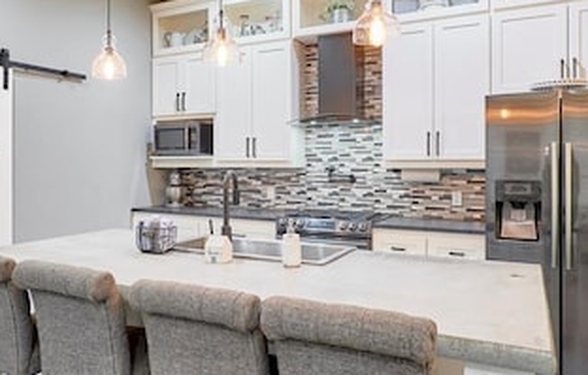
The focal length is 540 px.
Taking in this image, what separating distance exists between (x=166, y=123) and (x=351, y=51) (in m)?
1.87

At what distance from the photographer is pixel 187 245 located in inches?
106

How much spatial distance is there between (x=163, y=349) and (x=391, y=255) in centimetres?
118

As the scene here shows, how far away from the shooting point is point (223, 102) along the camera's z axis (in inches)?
187

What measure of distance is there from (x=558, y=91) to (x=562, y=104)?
0.08 meters

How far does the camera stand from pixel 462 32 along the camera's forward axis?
3941 millimetres

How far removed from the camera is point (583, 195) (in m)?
3.30

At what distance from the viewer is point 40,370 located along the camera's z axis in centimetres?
208

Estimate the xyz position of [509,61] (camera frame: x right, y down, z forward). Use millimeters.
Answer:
(1407, -850, 3825)

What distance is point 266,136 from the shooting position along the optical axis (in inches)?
182

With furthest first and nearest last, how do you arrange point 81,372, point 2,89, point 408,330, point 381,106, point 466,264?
point 381,106, point 2,89, point 466,264, point 81,372, point 408,330

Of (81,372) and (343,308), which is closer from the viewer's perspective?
(343,308)

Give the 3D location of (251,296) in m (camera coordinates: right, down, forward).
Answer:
(-0.13, 0.31, 1.55)

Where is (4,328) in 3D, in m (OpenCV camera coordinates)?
(-1.17, 0.57, 2.07)

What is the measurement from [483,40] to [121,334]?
3.15 metres

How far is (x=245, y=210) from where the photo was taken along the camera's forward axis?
15.5 ft

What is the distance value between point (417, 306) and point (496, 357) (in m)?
0.32

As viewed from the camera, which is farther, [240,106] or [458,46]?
[240,106]

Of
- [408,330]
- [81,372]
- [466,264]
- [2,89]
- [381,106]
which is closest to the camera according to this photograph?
[408,330]

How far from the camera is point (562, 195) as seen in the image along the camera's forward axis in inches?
130

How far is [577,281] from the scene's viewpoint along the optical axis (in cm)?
333

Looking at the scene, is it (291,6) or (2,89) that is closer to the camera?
(2,89)

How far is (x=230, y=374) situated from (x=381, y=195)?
3.12 meters
